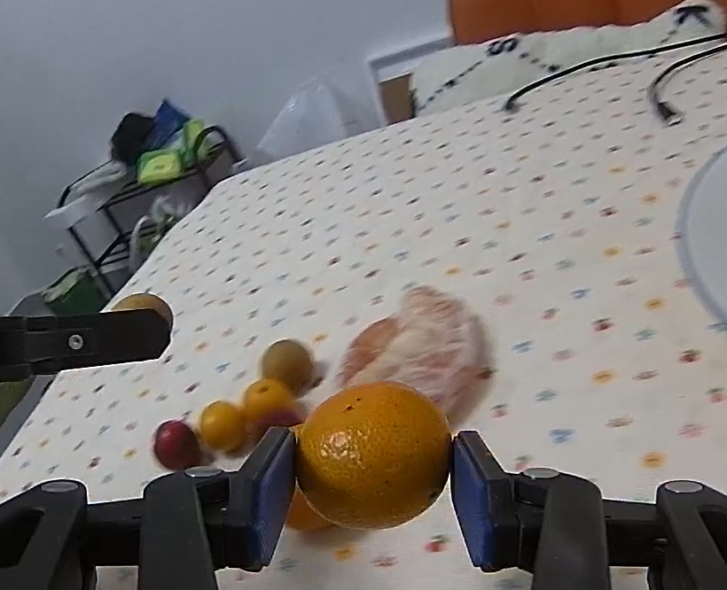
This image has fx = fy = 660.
Query: Of the two, the spot at pixel (226,46) and the spot at pixel (486,253), which is closest to the camera? Reply in plain English.
Result: Of the spot at pixel (226,46) and the spot at pixel (486,253), the shallower in depth is the spot at pixel (486,253).
Query: How far away from the viewer does the spot at pixel (588,558) sit? Reply in plain English.
Result: In camera coordinates, the spot at pixel (588,558) has a depth of 7.2cm.
Query: The spot at pixel (196,14): more than 400cm from the lens or not?
Result: No.
